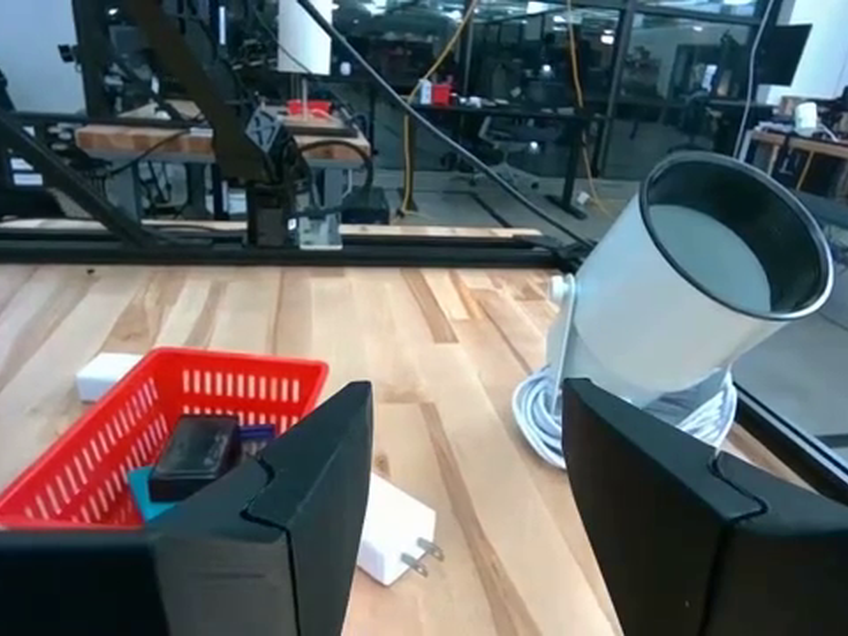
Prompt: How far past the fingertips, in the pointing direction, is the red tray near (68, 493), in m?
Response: The red tray near (68, 493) is 0.13 m ahead.

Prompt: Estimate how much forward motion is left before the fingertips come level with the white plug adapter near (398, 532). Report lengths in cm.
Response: About 13 cm, forward only.

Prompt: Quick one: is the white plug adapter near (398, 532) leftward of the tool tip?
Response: yes

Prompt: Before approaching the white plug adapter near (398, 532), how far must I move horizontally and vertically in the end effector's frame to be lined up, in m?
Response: It's 0.02 m to the left and 0.14 m down in the gripper's frame.

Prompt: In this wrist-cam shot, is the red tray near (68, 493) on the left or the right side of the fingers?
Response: From what I can see, left.

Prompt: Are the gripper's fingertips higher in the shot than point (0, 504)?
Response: Yes.

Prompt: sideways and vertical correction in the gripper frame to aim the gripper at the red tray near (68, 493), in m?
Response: In the end effector's frame, pointing the fingers straight at the red tray near (68, 493) calls for a shift of 0.18 m to the left and 0.12 m down.

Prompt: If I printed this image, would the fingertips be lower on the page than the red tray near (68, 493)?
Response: No.

